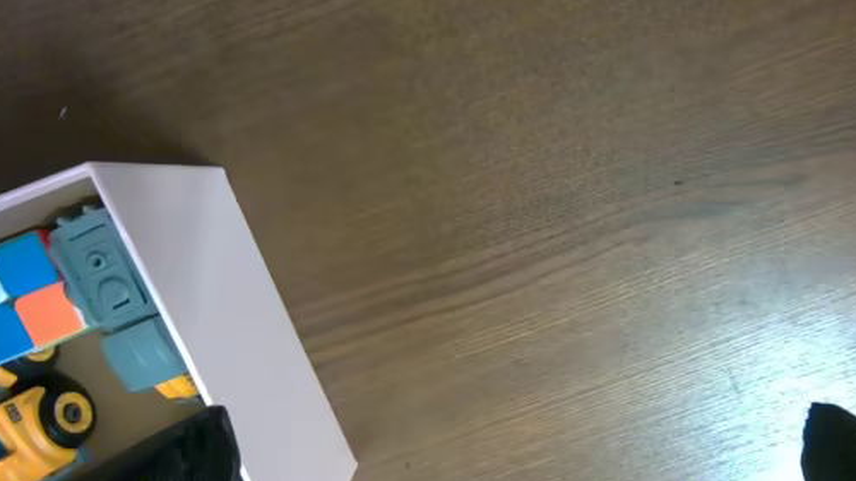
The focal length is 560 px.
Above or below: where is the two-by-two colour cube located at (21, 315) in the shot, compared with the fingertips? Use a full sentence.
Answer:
The two-by-two colour cube located at (21, 315) appears above the fingertips in the shot.
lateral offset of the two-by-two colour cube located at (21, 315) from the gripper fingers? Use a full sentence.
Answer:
Lining my fingers up with the two-by-two colour cube located at (21, 315) takes a sideways move of 22.3 centimeters to the left.
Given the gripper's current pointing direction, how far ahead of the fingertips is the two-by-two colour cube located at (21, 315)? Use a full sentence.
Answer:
Moving straight along its axis, the tool tip reaches the level of the two-by-two colour cube located at (21, 315) after 14.1 centimeters.
